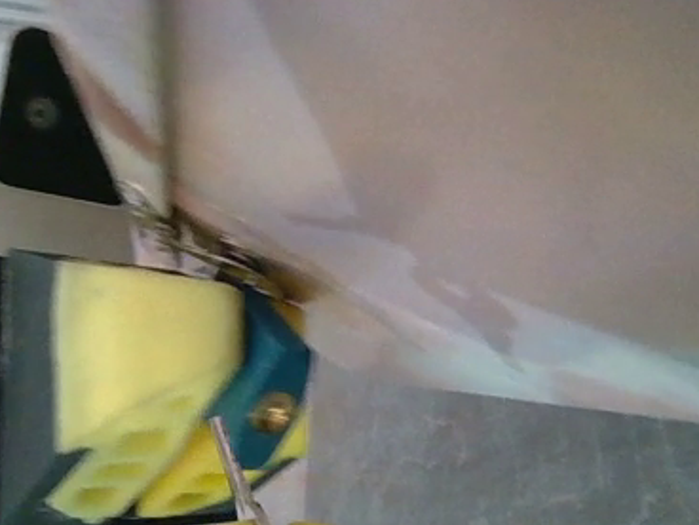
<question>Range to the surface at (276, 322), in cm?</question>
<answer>The depth is 12.6 cm.</answer>
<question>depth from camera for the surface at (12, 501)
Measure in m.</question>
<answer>Around 0.141 m.</answer>
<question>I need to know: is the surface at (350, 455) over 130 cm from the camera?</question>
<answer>no</answer>
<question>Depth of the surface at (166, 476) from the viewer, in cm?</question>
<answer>Roughly 14.7 cm.</answer>
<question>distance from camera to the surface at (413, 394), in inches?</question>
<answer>Maybe 17.5 in.</answer>
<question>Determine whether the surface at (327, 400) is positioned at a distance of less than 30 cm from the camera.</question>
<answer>no</answer>
